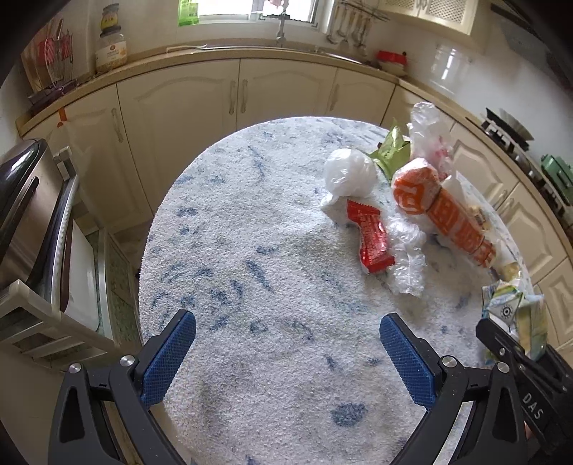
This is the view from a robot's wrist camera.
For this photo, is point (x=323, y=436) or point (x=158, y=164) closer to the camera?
point (x=323, y=436)
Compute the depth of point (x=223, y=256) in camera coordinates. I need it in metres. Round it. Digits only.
0.16
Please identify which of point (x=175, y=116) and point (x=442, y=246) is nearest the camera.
point (x=442, y=246)
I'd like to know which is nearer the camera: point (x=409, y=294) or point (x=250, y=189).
point (x=409, y=294)
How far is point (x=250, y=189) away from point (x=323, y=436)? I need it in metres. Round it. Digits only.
0.21
